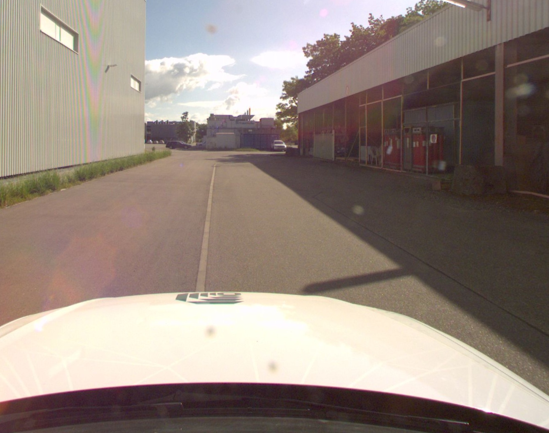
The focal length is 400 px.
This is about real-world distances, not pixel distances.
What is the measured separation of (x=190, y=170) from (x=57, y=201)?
38.4ft

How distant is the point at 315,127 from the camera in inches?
1266

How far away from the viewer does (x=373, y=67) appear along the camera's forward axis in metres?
19.0

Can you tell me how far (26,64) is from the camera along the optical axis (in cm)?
1237

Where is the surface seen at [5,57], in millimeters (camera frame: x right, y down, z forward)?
(-8697, -4935, 10996)

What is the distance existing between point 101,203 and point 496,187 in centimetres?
972

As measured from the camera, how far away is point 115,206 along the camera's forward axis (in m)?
8.53

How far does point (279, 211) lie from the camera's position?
29.2 ft

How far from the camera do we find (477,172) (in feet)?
36.3

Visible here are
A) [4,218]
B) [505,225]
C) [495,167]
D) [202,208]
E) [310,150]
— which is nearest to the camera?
[4,218]

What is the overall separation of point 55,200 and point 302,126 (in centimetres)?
2997

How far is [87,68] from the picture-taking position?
61.8 ft

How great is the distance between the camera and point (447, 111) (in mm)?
17482

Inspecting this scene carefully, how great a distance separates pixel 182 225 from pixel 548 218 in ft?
21.3

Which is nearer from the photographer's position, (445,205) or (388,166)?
(445,205)

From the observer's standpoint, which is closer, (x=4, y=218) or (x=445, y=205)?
(x=4, y=218)

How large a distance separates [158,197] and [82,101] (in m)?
11.7

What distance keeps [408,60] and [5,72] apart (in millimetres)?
14572

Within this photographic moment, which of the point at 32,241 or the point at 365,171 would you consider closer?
the point at 32,241

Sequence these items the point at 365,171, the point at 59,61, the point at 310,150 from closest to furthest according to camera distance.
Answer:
1. the point at 59,61
2. the point at 365,171
3. the point at 310,150

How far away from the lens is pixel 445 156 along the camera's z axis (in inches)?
711

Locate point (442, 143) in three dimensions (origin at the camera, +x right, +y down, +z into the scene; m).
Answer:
(6.47, -2.94, 16.93)

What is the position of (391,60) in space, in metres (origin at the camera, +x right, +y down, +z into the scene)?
(4.84, -6.57, 17.19)
